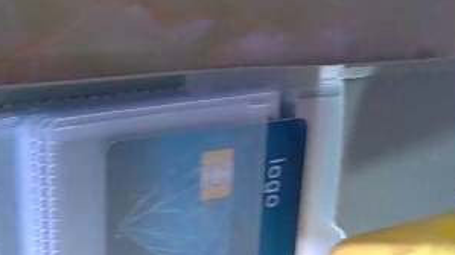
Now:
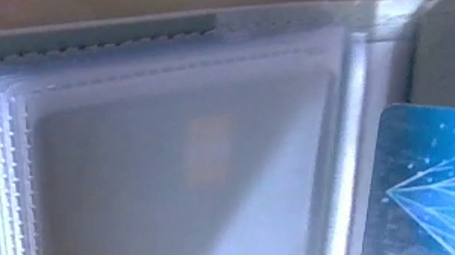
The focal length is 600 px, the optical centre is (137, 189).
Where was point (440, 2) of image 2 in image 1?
[355, 69]
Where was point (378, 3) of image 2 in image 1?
[308, 69]
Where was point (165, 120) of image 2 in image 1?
[142, 150]
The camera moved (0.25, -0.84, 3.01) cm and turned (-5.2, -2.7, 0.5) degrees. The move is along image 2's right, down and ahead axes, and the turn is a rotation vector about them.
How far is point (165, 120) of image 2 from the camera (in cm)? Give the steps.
Match in image 1: (142, 150)
Lens distortion: small
With the camera's turn undone = (142, 150) rotated by (5.2, 2.7, -0.5) degrees = (170, 95)
Parallax in y = 95 − 120 = -25 px
Pixels from centre = 95 − 189 = -94 px
Depth = (focal length × move down − pixels from centre × move ahead) / parallax = (600 × (-0.84) − (-94) × 3.01) / (-25) = (-504 − (-282.94)) / (-25) = -221.06 / (-25) = 8.8 cm
